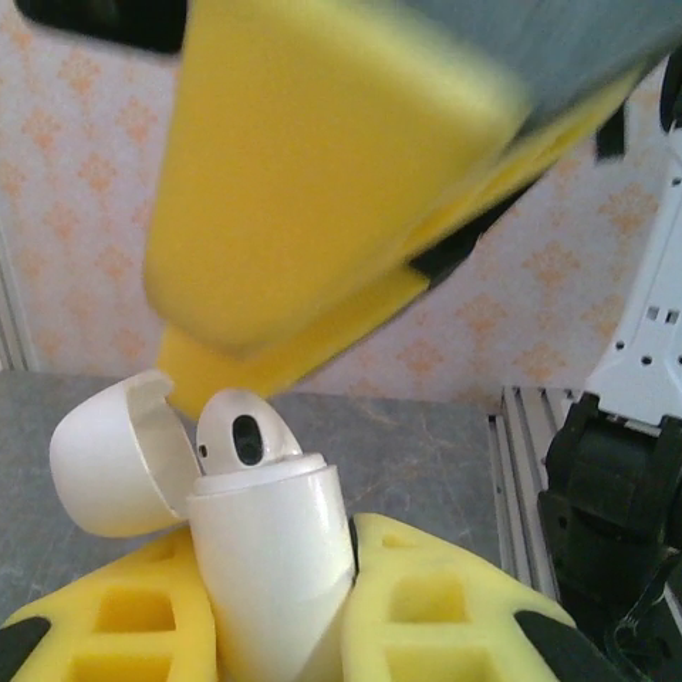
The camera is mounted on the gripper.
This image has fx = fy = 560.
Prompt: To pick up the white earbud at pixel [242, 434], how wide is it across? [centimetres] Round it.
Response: 1 centimetre.

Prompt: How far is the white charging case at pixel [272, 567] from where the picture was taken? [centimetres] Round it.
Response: 6 centimetres.

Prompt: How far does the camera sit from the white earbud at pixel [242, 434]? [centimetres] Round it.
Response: 7 centimetres.

